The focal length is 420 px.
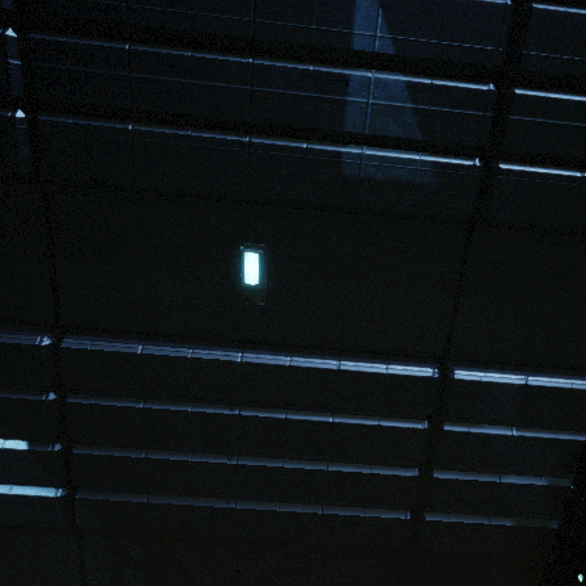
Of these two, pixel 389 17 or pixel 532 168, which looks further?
pixel 532 168

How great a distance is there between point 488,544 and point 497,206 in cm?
607

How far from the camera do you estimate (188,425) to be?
22.8ft

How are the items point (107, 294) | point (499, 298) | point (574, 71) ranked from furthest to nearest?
point (107, 294)
point (499, 298)
point (574, 71)

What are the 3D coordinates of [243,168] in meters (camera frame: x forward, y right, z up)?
(5.64, -0.63, 1.65)

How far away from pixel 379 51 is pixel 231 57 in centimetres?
182

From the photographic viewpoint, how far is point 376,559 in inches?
311

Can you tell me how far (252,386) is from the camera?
6659 millimetres

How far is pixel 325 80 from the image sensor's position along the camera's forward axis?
522 centimetres

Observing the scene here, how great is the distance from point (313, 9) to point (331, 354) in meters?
4.72

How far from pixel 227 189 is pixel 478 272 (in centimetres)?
381

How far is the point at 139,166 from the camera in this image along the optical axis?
5735 millimetres

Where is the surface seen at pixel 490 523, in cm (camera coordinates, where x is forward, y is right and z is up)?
(722, 353, -410)

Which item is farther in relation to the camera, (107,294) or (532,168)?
(107,294)

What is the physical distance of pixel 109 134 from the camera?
18.5 feet

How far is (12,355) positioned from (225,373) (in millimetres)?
3174

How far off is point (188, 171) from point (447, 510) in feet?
23.3

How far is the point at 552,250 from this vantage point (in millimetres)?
5854

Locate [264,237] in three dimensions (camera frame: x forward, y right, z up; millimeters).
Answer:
(6119, -381, 807)

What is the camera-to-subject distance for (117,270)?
21.1 ft

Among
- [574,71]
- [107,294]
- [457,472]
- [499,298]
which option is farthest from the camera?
[457,472]

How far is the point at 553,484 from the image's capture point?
689 cm

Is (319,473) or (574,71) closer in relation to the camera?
(574,71)
